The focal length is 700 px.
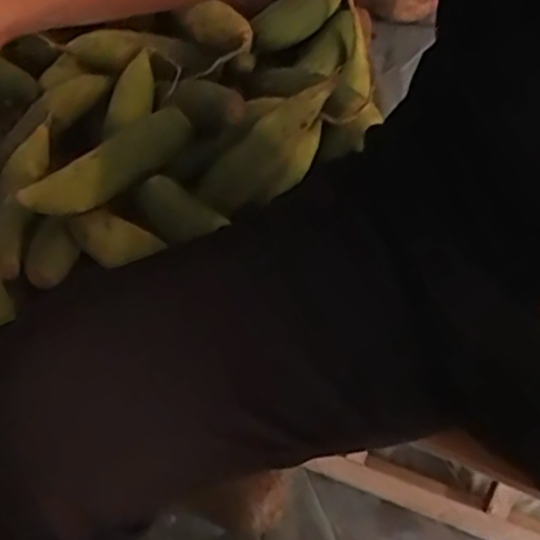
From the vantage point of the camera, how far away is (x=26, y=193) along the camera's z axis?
2.353 feet

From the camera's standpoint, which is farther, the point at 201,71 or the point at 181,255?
the point at 201,71

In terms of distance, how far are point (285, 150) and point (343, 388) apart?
1.345 ft

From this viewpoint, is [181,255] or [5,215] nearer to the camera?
[181,255]

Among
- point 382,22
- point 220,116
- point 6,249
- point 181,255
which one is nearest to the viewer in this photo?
point 181,255

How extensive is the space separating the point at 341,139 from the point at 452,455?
18.55 inches

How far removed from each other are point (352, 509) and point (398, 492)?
0.048 m

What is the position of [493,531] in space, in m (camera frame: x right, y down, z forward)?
(0.215, 0.253, 0.705)

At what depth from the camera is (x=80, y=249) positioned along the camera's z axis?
779 millimetres

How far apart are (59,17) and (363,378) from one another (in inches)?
11.53

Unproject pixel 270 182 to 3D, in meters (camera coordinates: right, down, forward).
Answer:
(0.000, -0.100, 0.811)

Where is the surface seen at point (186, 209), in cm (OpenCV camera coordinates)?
(-9.4, -6.8, 77.9)

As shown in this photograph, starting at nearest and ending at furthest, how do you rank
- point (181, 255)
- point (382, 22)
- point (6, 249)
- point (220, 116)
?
point (181, 255), point (6, 249), point (220, 116), point (382, 22)

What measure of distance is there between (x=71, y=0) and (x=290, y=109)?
372 millimetres

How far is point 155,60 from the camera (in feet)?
2.785

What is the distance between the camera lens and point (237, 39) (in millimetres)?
815

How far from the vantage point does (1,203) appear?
74.4 centimetres

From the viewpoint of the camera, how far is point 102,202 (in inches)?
30.25

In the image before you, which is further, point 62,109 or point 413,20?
point 413,20

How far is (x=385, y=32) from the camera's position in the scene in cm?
112.1

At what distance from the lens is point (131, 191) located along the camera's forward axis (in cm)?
77.7

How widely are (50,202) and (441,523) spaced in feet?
1.688

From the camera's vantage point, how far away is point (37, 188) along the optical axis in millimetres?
726
